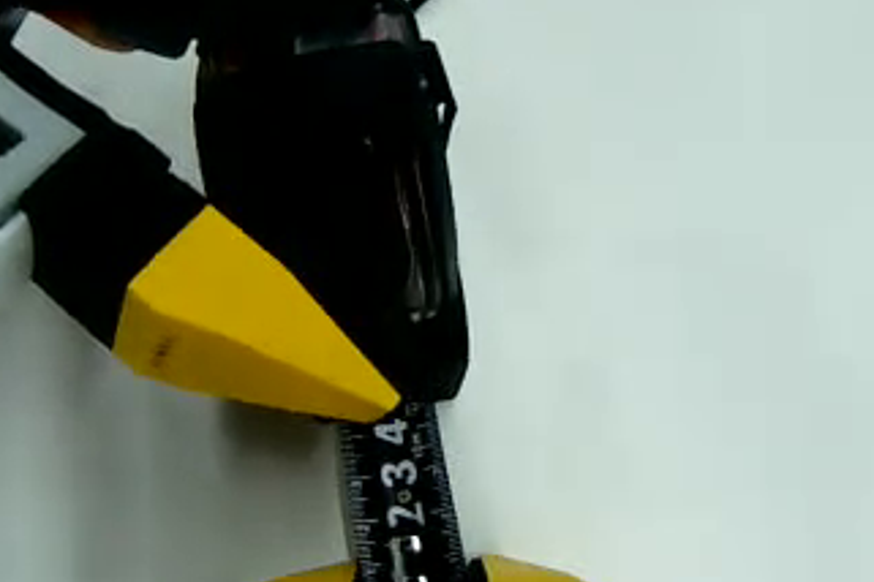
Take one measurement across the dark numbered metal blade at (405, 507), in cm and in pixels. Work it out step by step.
Actual span ≈ 2.2 cm
Endpoints: (347, 520), (451, 498)
Span in the image = sqrt((451 - 347)^2 + (520 - 498)^2) = 106 px
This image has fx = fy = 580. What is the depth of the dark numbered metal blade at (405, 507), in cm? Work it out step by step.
Distance from the camera = focal length * actual span / span in the image = 580 * 2.2 / 106 = 12.0 cm
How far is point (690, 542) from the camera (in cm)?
11.9
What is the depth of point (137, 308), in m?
0.076
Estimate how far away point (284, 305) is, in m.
0.087
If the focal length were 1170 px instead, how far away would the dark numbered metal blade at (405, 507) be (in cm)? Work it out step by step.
Distance from the camera = focal length * actual span / span in the image = 1170 * 2.2 / 106 = 24.3 cm
